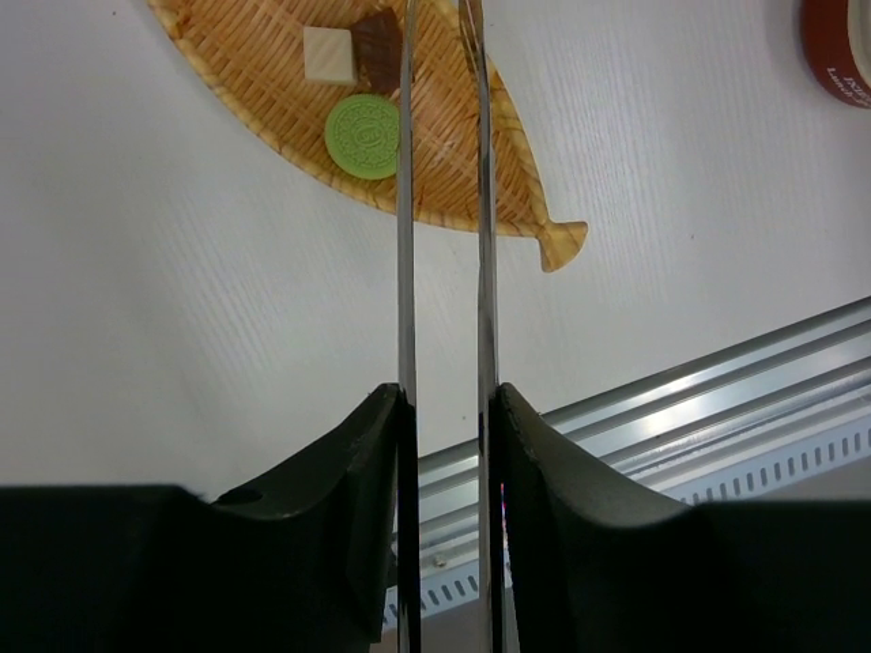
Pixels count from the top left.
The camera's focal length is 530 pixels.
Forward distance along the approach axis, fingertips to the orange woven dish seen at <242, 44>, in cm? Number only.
19.1
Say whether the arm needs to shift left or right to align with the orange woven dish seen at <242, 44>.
left
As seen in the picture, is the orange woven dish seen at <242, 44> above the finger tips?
yes
